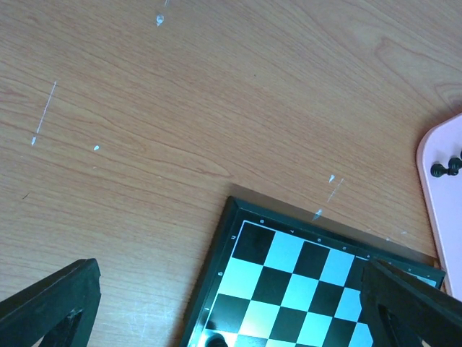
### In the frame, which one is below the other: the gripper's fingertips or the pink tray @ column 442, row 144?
In the frame, the gripper's fingertips are below the pink tray @ column 442, row 144.

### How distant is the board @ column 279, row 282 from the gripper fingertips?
174 mm away.

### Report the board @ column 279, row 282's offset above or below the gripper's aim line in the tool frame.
You'd move 121 mm down.

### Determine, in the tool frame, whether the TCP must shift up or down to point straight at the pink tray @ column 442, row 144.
The gripper should go down.

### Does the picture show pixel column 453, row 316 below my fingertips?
Yes.

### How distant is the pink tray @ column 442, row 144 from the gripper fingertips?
338 mm away.

